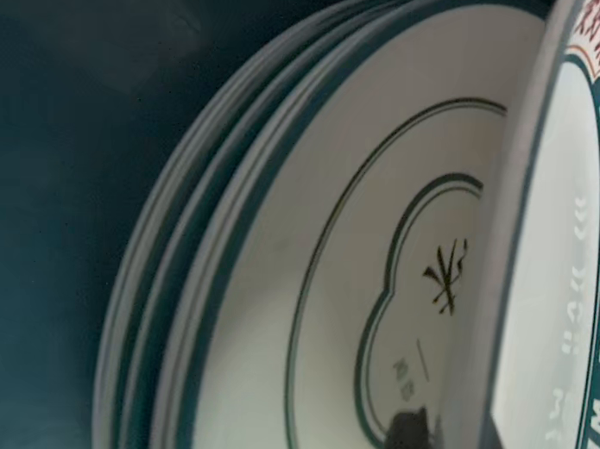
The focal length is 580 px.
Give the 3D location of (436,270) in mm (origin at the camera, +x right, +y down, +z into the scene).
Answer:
(37, 11, 156)

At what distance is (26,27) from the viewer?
0.427ft

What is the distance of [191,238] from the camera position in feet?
0.381

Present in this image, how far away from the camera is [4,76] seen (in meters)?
0.131

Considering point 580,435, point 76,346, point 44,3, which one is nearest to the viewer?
point 44,3

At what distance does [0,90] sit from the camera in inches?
5.15

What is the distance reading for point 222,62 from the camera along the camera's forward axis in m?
0.152

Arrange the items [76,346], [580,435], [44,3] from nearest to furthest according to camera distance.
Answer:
[44,3] → [76,346] → [580,435]

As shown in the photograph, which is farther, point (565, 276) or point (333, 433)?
point (565, 276)

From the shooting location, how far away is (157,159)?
150 millimetres

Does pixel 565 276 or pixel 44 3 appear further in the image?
pixel 565 276

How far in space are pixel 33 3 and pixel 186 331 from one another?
0.233 feet

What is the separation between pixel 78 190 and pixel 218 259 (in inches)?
1.84

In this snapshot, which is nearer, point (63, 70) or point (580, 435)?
point (63, 70)

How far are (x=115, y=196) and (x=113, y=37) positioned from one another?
3.4 cm

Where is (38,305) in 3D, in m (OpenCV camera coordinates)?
(-0.052, 0.014, 0.145)

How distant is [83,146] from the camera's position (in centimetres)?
14.1

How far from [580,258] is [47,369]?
141 mm

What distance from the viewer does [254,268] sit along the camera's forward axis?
118 mm

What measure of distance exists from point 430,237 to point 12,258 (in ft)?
0.299

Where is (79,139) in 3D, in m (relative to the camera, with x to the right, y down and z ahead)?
(-0.046, -0.019, 0.140)

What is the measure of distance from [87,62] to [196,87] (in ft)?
0.078

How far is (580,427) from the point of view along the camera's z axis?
0.624 ft
